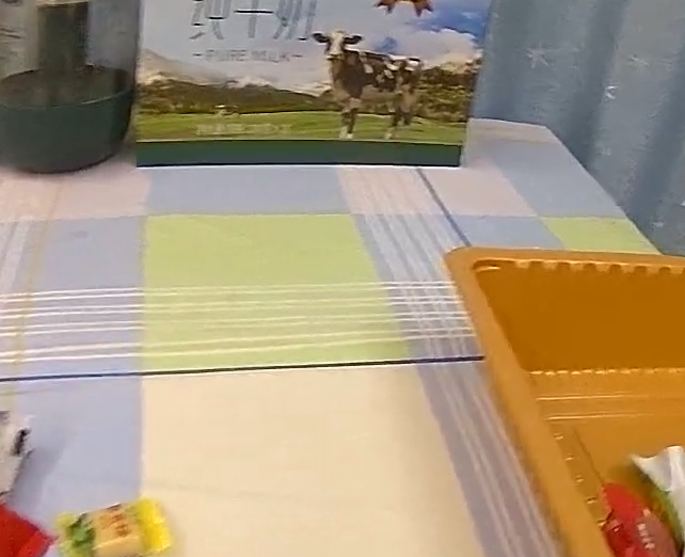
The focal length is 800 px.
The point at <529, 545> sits 32.7 centimeters from the camera.
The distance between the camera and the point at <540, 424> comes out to 30.0 centimeters.
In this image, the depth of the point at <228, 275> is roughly 49.4 centimeters.
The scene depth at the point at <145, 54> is 58.4 centimeters.
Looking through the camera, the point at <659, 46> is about 78.2 centimeters away.
